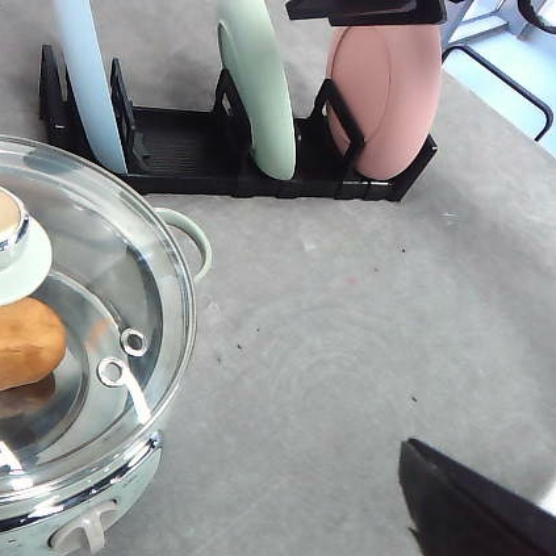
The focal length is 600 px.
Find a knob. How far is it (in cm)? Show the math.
Location: (88, 526)
Endpoints: (58, 551), (117, 514)
Span in the image = √((117 − 58)² + (551 − 514)²) = 70 px
Real span ≈ 3.8 cm
Depth = focal length × real span ÷ span in the image = 600 × 3.8 ÷ 70 = 32.6 cm
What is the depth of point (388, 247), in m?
0.659
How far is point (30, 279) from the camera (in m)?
0.309
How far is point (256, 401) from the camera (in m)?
0.500
